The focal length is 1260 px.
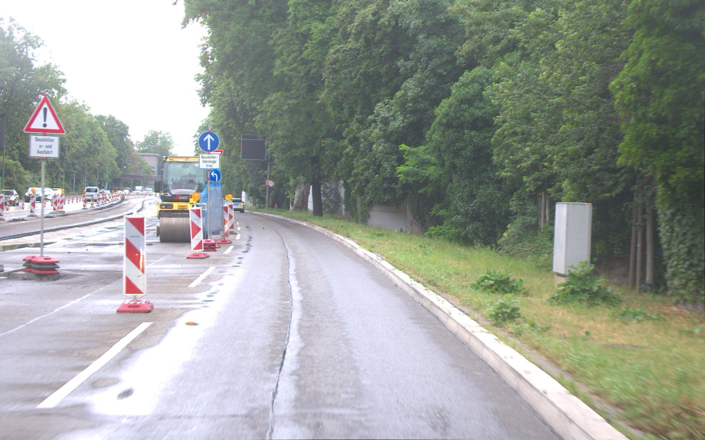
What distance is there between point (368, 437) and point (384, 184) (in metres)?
42.2

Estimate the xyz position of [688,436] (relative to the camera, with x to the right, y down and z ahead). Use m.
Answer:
(1.91, 1.24, 7.10)

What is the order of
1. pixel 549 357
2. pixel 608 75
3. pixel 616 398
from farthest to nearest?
pixel 608 75 → pixel 549 357 → pixel 616 398

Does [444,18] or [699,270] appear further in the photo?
[444,18]

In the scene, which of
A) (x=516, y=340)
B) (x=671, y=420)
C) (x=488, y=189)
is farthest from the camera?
(x=488, y=189)

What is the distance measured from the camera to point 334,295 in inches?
758

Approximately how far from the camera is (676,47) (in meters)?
15.2

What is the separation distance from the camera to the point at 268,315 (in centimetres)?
1602

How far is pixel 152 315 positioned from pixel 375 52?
35.7m

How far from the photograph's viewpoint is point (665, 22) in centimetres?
1603

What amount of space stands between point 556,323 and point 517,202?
19498 mm

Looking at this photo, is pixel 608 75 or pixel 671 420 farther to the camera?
pixel 608 75

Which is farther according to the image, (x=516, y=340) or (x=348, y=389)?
(x=516, y=340)

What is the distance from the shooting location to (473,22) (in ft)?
141

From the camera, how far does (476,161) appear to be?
3432 cm

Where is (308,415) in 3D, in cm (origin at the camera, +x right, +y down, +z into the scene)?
(-29, 139, 879)

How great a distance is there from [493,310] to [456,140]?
1976 centimetres

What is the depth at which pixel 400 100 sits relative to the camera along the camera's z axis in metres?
46.6

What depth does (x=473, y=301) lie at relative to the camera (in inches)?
656

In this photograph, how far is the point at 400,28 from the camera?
4743 cm

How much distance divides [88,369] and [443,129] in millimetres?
30432

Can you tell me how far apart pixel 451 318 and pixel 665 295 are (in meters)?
5.46

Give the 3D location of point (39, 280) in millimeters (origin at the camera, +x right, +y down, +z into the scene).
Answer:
(-5350, 1111, 21677)
